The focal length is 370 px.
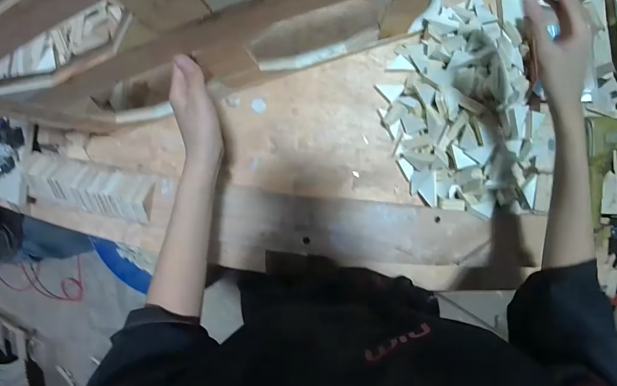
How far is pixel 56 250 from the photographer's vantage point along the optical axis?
2.915 ft

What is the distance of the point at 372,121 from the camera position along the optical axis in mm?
550

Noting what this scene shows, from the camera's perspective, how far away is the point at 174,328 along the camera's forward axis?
329mm

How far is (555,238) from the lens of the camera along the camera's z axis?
32.5 cm

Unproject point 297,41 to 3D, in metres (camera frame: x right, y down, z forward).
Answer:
(-0.014, -0.245, 0.569)

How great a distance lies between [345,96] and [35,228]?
81.8cm

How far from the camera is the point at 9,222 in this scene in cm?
67.4

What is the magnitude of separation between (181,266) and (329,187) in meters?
0.279

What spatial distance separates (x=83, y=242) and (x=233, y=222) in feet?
2.434

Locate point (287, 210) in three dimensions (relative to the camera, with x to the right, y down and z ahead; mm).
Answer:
(-29, 24, 522)

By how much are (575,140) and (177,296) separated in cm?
40.8

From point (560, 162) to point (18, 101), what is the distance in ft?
1.839

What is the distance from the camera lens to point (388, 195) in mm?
556

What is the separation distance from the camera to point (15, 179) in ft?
1.730

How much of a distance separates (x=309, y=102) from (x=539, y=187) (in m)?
0.380

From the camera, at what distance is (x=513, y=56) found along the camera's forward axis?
47.9 centimetres

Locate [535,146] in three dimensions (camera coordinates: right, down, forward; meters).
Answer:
(0.334, -0.052, 0.463)

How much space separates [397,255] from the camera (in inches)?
20.44
